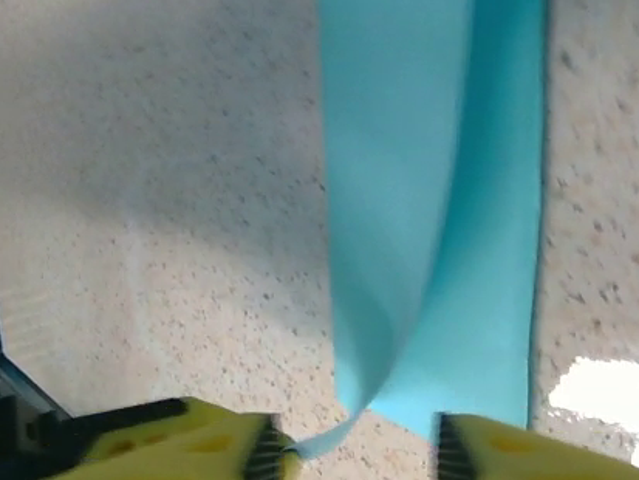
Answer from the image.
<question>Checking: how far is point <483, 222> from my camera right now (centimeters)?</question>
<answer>19 centimeters</answer>
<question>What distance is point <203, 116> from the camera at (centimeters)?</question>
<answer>31 centimeters</answer>
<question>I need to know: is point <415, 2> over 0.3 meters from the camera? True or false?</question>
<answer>false</answer>
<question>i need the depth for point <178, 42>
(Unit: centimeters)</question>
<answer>31 centimeters</answer>
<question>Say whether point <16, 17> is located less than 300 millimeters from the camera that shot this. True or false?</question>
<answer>false</answer>
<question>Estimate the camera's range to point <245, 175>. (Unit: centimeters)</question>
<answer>29 centimeters</answer>
